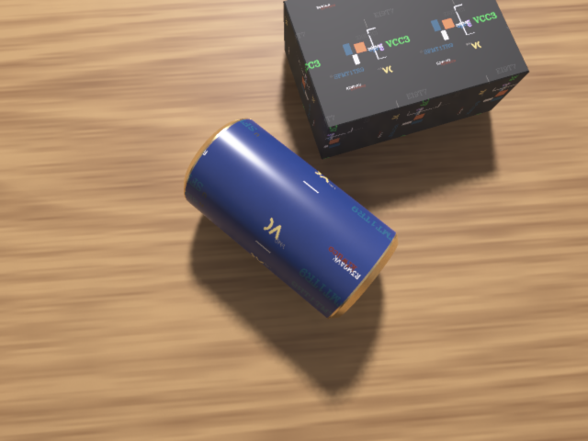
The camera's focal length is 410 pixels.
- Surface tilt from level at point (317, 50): 0 degrees
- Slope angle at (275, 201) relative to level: 7 degrees
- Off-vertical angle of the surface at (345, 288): 61 degrees
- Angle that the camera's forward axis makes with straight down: 12 degrees
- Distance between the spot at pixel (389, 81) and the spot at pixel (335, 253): 0.115 m
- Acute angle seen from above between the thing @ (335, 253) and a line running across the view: 40 degrees
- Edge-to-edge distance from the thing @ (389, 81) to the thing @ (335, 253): 0.020 m
